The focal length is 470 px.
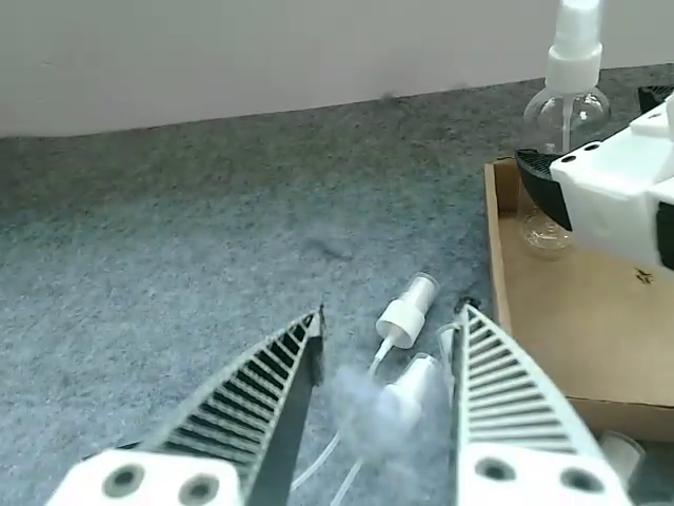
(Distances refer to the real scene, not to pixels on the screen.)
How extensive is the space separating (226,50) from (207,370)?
287 millimetres

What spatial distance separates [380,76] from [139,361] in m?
0.307

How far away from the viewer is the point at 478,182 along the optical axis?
13.49 inches

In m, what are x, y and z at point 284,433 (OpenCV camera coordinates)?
(-0.011, 0.037, 0.097)

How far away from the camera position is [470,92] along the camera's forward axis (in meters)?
0.422

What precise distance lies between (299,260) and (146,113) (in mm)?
267

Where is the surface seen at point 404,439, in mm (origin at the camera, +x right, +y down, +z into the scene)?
(33, 90, 230)

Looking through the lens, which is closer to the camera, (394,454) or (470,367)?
(470,367)

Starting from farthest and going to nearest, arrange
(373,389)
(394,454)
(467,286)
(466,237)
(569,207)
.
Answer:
(466,237), (467,286), (373,389), (394,454), (569,207)

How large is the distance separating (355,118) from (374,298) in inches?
7.94

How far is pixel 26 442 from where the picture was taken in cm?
26.9

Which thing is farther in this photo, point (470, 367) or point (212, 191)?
point (212, 191)

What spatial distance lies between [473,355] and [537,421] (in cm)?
2.2

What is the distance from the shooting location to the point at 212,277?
32.8cm

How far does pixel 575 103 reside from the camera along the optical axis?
0.726 feet

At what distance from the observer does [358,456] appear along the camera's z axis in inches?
9.04

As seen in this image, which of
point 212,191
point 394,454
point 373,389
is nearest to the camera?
point 394,454

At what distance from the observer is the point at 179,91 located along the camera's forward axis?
456 millimetres

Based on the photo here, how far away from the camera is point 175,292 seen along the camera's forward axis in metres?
0.326

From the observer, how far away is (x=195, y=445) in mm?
84

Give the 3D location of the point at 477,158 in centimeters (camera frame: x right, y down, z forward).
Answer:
(10.7, -7.1, 36.0)

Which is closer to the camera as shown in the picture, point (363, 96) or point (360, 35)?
point (360, 35)
